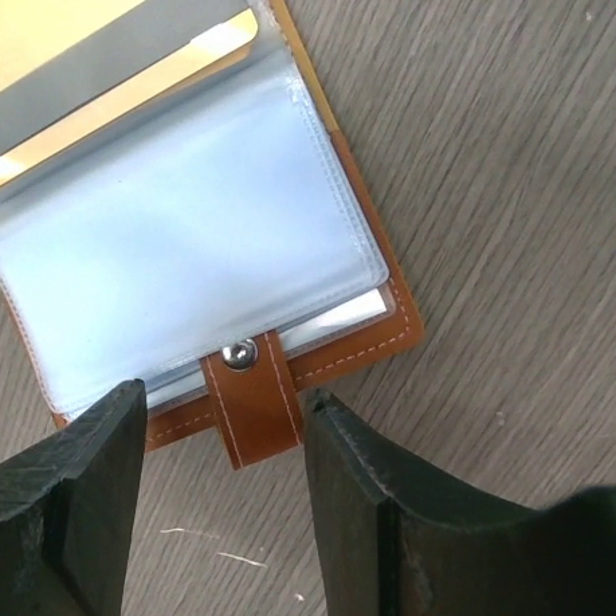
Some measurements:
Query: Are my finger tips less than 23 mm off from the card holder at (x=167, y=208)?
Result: No.
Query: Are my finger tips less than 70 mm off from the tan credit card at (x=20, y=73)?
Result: No.
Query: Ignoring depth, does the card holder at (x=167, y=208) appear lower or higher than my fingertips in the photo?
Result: Higher.
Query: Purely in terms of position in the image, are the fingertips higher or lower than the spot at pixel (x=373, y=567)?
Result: Higher.
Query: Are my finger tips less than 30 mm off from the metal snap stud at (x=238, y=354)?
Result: Yes.
